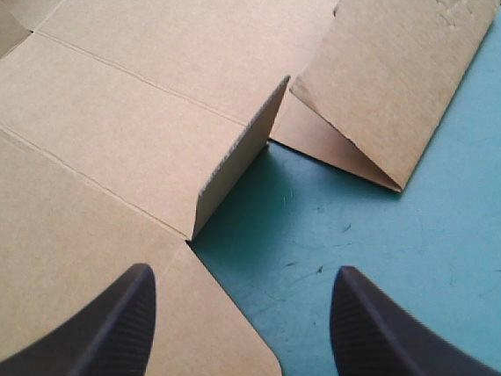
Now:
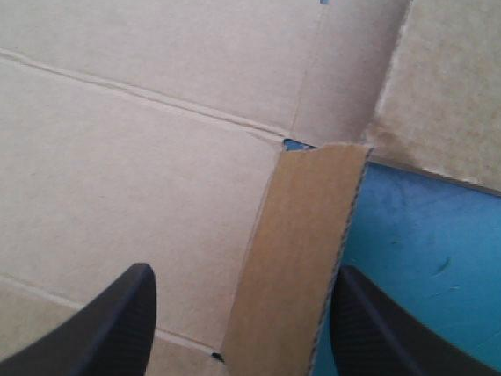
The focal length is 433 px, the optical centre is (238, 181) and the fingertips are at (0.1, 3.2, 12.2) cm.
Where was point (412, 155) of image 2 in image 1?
[316, 105]
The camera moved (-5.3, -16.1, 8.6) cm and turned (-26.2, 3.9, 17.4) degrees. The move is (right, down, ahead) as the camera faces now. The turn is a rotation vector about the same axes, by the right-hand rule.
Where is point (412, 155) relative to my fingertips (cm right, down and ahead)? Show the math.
In image 1: (316, 105)
Lens distortion: small
Corrected for the turn = (316, 105) rotated by (26.2, -3.9, -17.4) degrees = (233, -152)
Parallax in y = -152 - 155 = -307 px
Pixels from centre = -152 - 181 = -333 px
Depth = (focal length * move down - pixels from centre * move ahead) / parallax = (433 * (-16.1) - (-333) * 8.6) / (-307) = (-6971.3 - (-2863.8)) / (-307) = -4107.5 / (-307) = 13.4 cm
Right of the camera = (x - centre x) * depth / focal length = (412 - 238) * 13.4 / 433 = 5.4 cm
Down from the camera = (y - centre y) * depth / focal length = (155 - 181) * 13.4 / 433 = -0.8 cm
From the fingertips = (right, down, depth) - fingertips = (5.4, -0.8, 13.4) - (0.1, 3.2, 12.2) = (5.3, -4.0, 1.2) cm
Between the fingers? no
